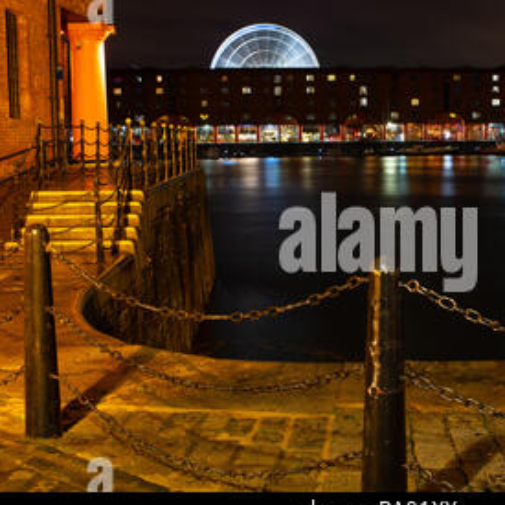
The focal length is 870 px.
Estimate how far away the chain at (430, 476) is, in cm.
441.8
